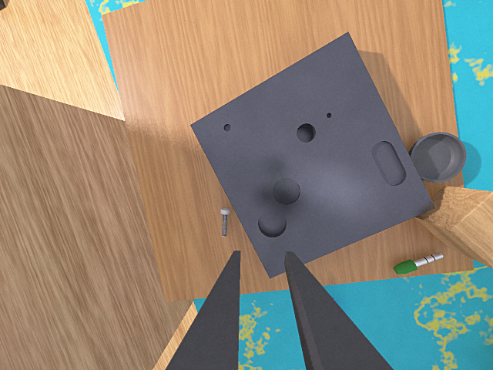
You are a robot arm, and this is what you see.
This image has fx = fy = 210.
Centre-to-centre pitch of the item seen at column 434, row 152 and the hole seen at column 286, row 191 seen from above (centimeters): 15.7
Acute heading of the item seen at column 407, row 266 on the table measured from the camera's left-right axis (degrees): 25
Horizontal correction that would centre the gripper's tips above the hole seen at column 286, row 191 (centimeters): 2.2
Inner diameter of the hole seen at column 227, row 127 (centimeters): 0.8
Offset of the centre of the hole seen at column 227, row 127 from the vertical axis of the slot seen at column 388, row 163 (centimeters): 16.7
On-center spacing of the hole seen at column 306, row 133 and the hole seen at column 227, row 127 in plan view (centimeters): 8.3
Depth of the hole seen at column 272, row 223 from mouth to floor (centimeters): 1.1
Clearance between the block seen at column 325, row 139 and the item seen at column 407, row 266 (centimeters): 5.3
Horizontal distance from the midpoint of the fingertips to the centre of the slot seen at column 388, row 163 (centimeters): 12.5
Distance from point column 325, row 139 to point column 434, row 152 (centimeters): 12.1
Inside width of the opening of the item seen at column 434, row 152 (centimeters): 4.7
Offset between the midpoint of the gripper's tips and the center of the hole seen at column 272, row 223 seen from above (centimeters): 2.3
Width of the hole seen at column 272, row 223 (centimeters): 3.1
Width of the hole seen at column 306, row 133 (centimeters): 1.9
